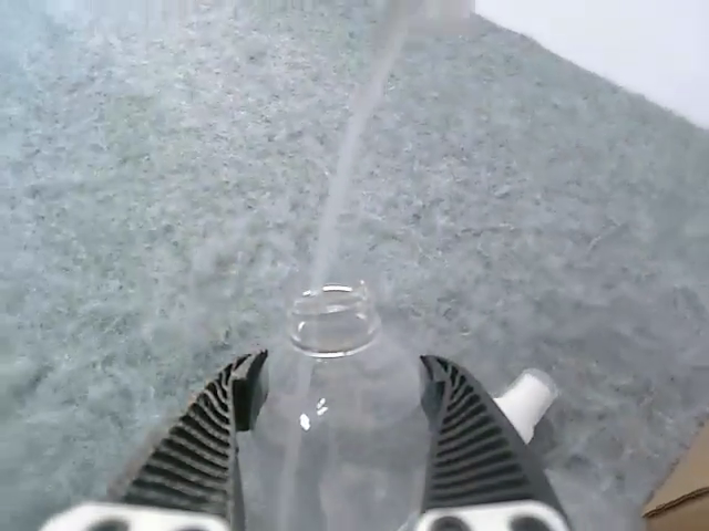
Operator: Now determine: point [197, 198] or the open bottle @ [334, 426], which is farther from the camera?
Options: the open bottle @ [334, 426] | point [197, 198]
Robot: point [197, 198]
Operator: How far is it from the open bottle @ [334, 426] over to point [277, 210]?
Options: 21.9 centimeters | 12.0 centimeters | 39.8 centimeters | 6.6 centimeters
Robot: 12.0 centimeters
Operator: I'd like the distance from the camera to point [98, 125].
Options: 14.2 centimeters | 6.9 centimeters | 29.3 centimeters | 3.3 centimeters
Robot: 29.3 centimeters
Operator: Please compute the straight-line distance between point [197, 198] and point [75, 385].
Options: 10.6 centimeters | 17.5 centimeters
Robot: 10.6 centimeters
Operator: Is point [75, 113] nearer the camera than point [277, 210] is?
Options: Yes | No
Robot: No
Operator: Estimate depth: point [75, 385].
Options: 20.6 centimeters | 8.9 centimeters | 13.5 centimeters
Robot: 20.6 centimeters
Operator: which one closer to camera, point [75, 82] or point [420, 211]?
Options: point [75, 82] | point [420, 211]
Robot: point [420, 211]
